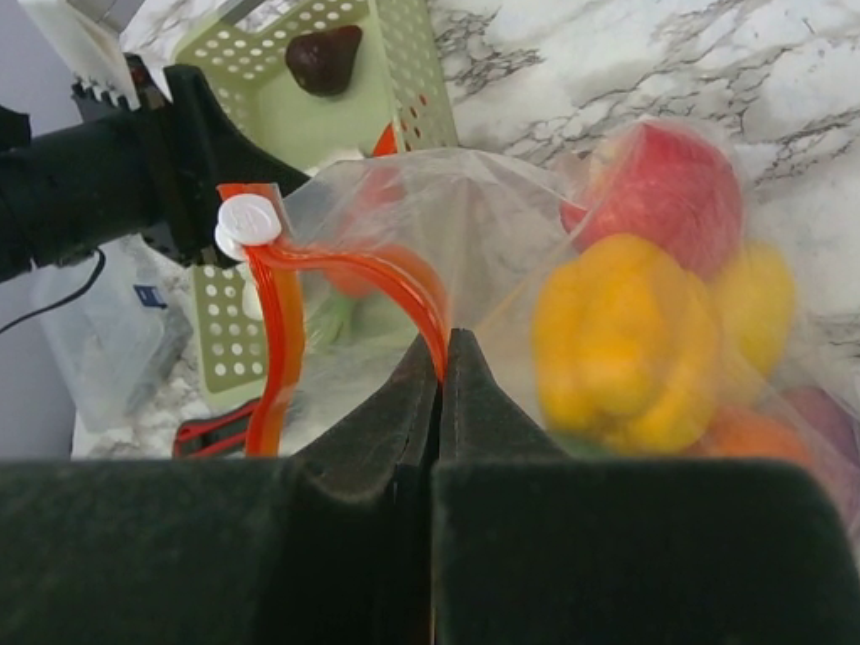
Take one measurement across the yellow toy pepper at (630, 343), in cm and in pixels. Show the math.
Actual size: about 6.8 cm
Edges: (532, 343), (721, 343)
Size in the image = 721 - 532 = 189 px
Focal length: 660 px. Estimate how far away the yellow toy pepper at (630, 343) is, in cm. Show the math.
Distance from the camera = focal length * actual size / size in the image = 660 * 6.8 / 189 = 23.7 cm
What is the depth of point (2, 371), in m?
0.689
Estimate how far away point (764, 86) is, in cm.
36.0
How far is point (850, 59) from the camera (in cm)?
33.8
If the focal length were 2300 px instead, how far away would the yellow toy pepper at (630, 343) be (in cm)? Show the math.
Distance from the camera = focal length * actual size / size in the image = 2300 * 6.8 / 189 = 82.8 cm
